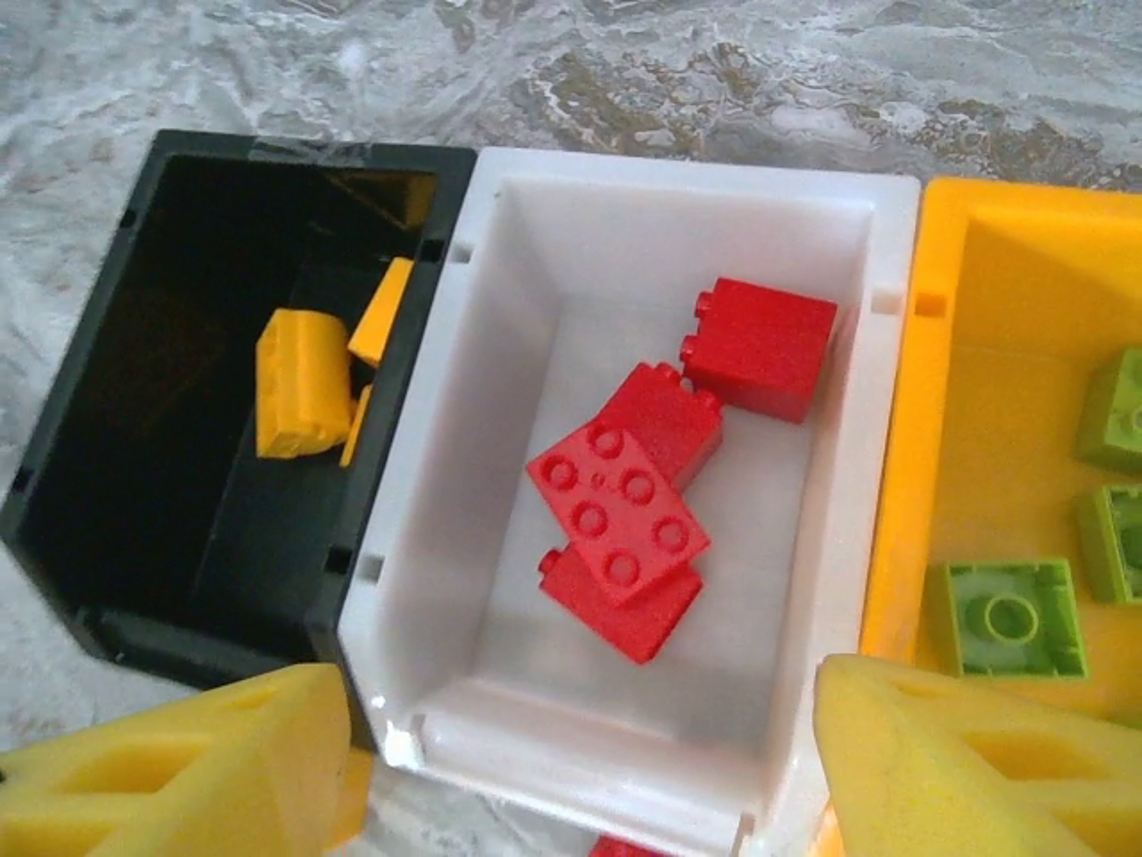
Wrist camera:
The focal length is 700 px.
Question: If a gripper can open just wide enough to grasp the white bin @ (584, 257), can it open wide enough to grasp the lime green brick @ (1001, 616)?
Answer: yes

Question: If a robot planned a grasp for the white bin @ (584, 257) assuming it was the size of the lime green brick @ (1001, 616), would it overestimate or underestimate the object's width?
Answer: underestimate

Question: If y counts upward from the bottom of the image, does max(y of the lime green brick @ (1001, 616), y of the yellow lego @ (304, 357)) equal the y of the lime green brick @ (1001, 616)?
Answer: no

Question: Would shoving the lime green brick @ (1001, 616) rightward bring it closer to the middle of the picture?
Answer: no

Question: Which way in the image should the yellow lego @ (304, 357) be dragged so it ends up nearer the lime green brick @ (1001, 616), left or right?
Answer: right

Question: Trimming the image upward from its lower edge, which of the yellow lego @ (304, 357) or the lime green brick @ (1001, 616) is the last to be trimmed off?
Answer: the yellow lego

